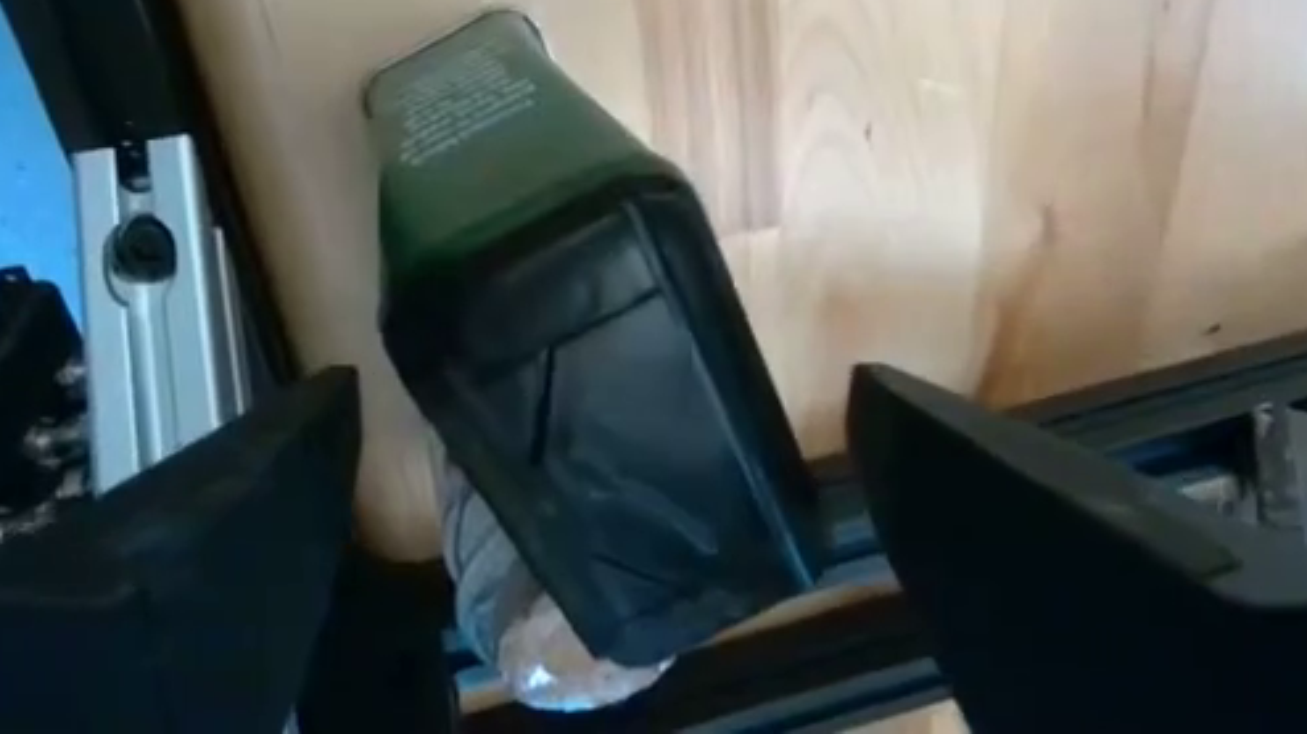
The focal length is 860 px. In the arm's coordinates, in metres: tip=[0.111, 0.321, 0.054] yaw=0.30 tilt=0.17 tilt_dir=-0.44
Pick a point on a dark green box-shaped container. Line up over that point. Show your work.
Dark green box-shaped container: pixel (569, 365)
Going straight down, the gripper lands at: (622, 407)
Offset right in the image ≈ -0.011 m
Offset up in the image ≈ 0.022 m
Image right, in the arm's axes = (cos(yaw), sin(yaw)) = (cos(0.30), sin(0.30)) = (0.955, 0.296)
Image up, in the arm's axes = (-sin(yaw), cos(yaw)) = (-0.296, 0.955)
Move = offset right · image right + offset up · image up = -0.011 · (0.955, 0.296) + 0.022 · (-0.296, 0.955) = (-0.017, 0.018) m
New position = tip + move = (0.111, 0.321) + (-0.017, 0.018) = (0.094, 0.339) m
Distance to move = √((-0.017)² + 0.018²) = 0.025 m
Lined up before the move (within 0.02 m)? 0.025 ≥ 0.02, so no
